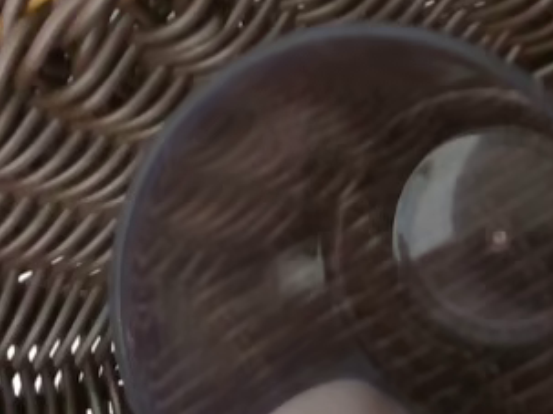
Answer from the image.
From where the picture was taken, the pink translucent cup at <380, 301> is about 23.5 cm away.
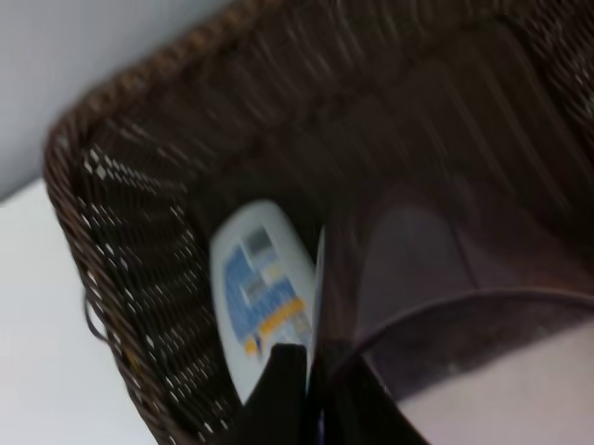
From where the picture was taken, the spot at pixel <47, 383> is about 39.4 cm away.
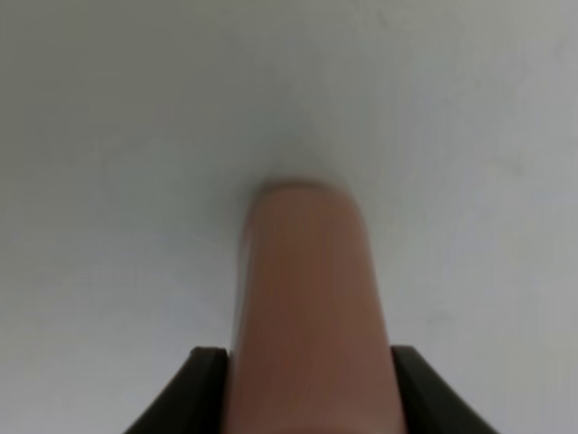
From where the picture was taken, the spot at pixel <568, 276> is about 15.8 cm away.
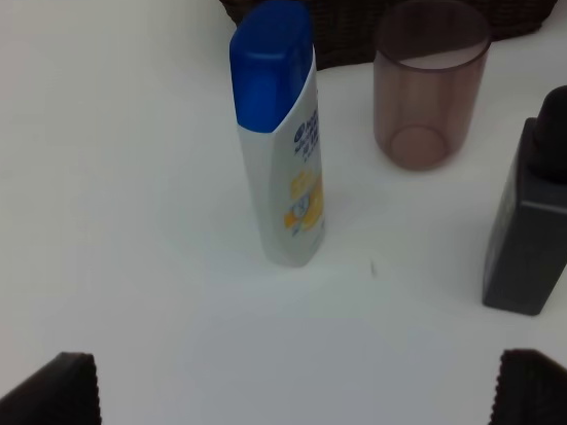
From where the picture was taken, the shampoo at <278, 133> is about 31.8 cm away.
